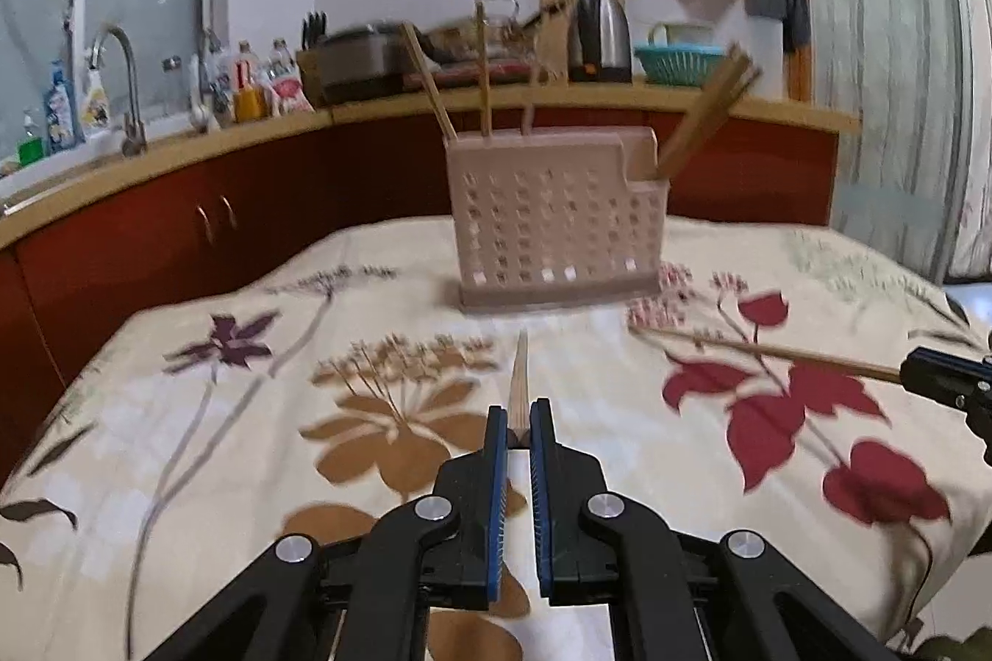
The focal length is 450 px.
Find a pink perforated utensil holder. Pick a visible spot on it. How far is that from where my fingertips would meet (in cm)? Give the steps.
Where the fingertips would meet: pixel (514, 425), depth ≈ 13.1 cm
Pink perforated utensil holder: pixel (559, 212), depth ≈ 35.1 cm
Ahead = object depth - fingertip depth = 35.1 - 13.1 = 22.0 cm
Right of the fingertips ≈ 3.5 cm
Down from the fingertips ≈ -11.0 cm
Distance = √(ahead² + right² + down²) = √(22.0² + 3.5² + (-11.0)²) = 24.8 cm
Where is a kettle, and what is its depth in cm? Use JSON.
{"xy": [600, 36], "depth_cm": 82.1}
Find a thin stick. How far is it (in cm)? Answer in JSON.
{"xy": [776, 351], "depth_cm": 30.6}
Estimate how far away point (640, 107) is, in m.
0.725
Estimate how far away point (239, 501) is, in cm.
20.4
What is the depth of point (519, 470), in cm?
23.2
